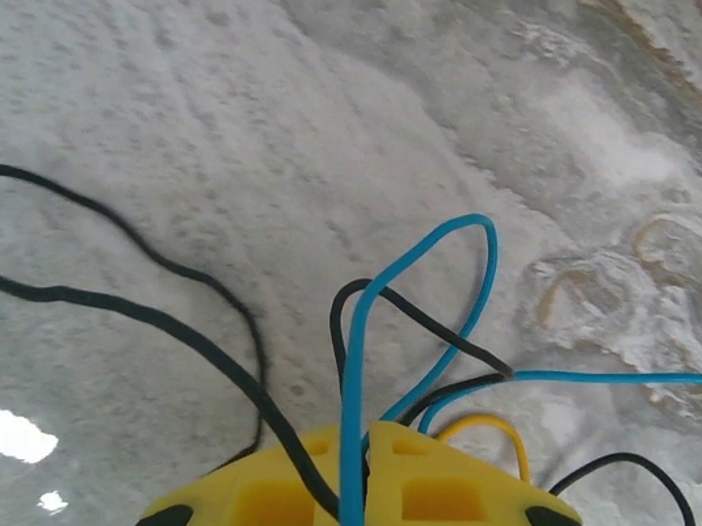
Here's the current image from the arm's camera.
sensor-to-surface at [268, 234] distance	9.9 cm.
depth to the surface at [50, 177]	9.1 cm.
the surface at [118, 336] range from camera	9.5 cm.
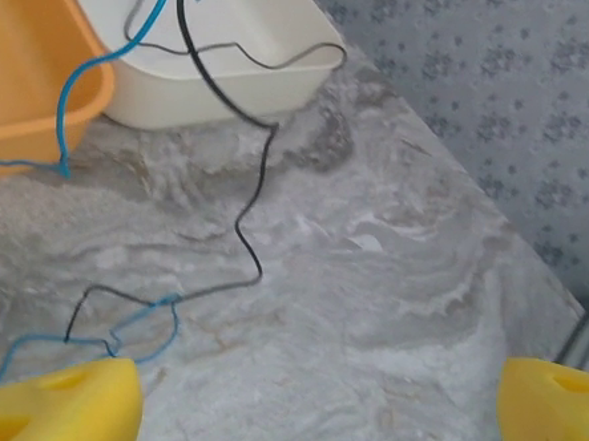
sensor-to-surface at [49, 436] distance	6.8 cm.
depth to the surface at [462, 344]	48.1 cm.
the surface at [173, 181] range from camera	42.9 cm.
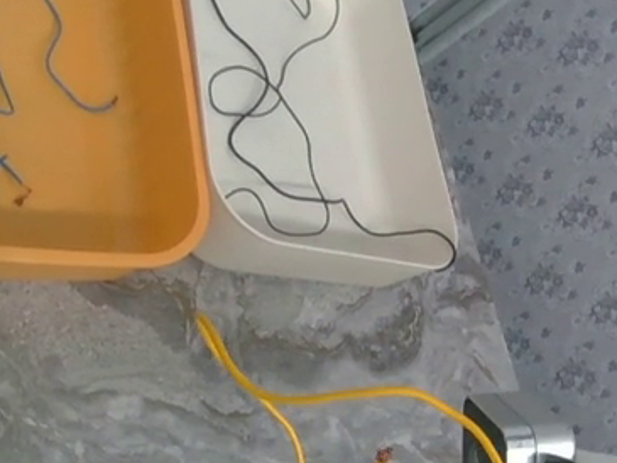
sensor-to-surface at [550, 122] distance	76.4 cm.
depth to the surface at [283, 277]	52.4 cm.
the surface at [298, 365] range from camera	50.9 cm.
